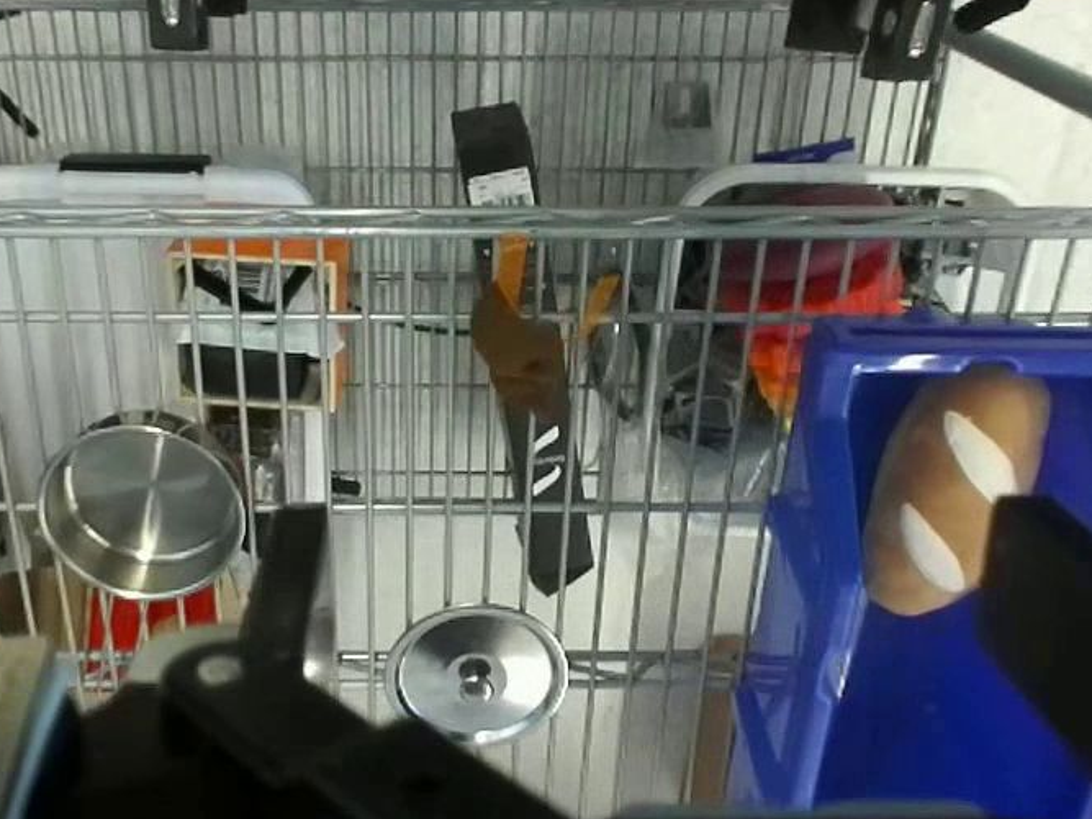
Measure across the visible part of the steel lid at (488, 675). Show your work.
Physical span ≈ 9.2 cm
Edge pixels: (388, 675), (565, 675)
Span in the image = 565 - 388 = 177 px
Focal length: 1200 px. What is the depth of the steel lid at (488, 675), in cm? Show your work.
Distance = focal length * physical span / span in the image = 1200 * 9.2 / 177 = 62.4 cm
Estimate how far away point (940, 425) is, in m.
0.52
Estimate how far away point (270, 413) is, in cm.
101.0
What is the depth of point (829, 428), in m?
0.49
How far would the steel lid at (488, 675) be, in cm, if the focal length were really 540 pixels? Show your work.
Distance = focal length * physical span / span in the image = 540 * 9.2 / 177 = 28.1 cm
